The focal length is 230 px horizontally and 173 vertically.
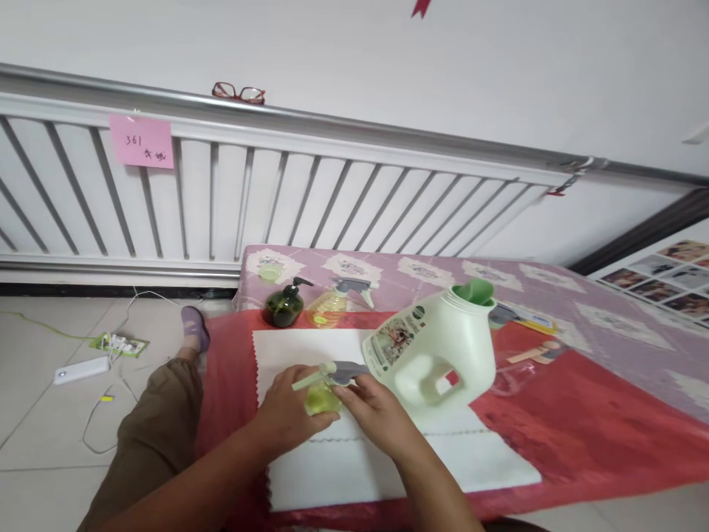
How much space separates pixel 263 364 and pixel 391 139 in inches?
32.57

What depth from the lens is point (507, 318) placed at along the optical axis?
0.566 meters

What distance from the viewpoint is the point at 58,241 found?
0.501m

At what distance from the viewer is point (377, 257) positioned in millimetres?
1033

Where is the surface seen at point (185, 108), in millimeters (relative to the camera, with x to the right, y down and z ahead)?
(-381, -501, 452)

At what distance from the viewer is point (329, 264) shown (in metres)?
0.856

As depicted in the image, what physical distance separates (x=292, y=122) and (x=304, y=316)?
658mm

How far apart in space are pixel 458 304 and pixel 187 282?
39.92 inches

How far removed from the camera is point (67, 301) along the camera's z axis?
69.5 centimetres

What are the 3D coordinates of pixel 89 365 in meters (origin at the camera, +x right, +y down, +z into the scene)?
(-0.890, 0.472, 0.543)

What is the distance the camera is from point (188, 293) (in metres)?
0.969

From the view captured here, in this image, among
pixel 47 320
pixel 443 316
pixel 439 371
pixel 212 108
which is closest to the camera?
pixel 443 316

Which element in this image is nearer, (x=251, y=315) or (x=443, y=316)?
(x=443, y=316)

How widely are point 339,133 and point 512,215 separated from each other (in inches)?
36.14

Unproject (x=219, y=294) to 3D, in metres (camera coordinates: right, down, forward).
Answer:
(-1.517, 0.452, 2.394)

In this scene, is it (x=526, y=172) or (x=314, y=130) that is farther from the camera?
(x=526, y=172)

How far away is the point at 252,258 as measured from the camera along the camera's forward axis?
72.4cm

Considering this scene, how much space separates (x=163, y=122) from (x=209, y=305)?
37.80 inches

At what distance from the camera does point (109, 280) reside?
708mm

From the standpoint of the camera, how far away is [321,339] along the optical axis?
0.514m

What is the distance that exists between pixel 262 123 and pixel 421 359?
2.474 ft

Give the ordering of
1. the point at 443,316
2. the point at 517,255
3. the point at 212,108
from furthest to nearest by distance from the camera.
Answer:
the point at 517,255
the point at 212,108
the point at 443,316

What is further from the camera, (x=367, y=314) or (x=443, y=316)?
(x=367, y=314)
